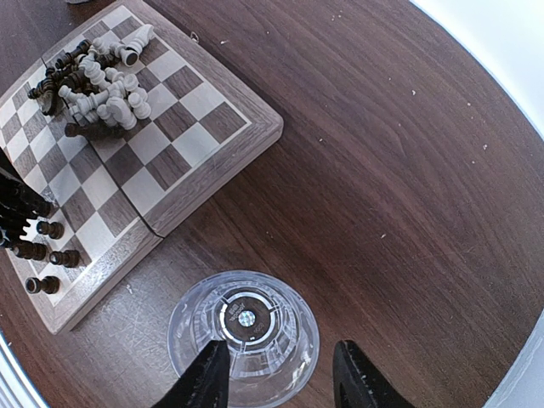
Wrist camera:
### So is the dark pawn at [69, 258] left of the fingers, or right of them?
left

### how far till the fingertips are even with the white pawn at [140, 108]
172 millimeters

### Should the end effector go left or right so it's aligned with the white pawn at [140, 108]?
left

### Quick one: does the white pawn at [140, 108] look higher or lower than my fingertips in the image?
higher

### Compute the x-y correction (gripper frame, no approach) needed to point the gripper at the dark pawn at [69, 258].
left: 171 millimeters / down: 33 millimeters

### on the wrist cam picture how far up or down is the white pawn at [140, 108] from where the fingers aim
up: 72 millimeters

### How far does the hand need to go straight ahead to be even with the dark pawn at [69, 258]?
93 millimeters

